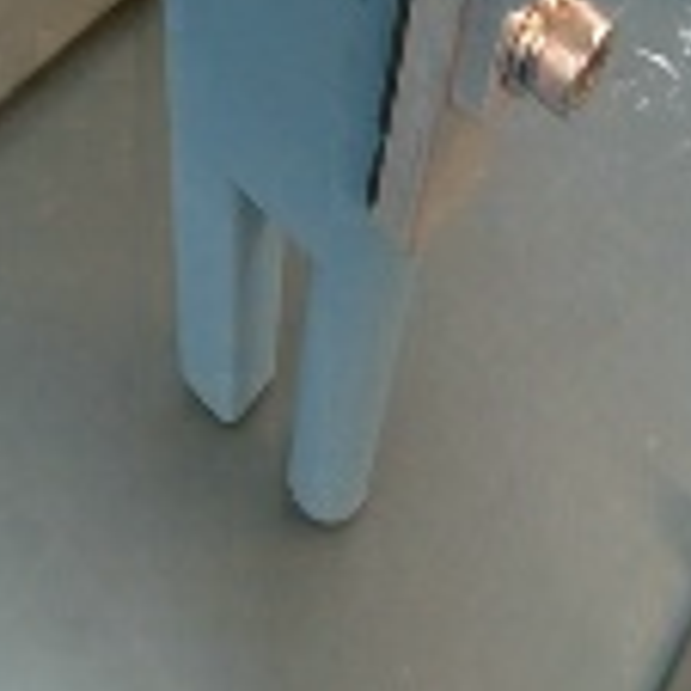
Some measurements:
farther from viewpoint the screw at (565,58) vs point (247,565) = point (247,565)
depth of point (369,449) = 8.5 inches
est. distance point (259,418) to the screw at (565,58) = 5.9 inches
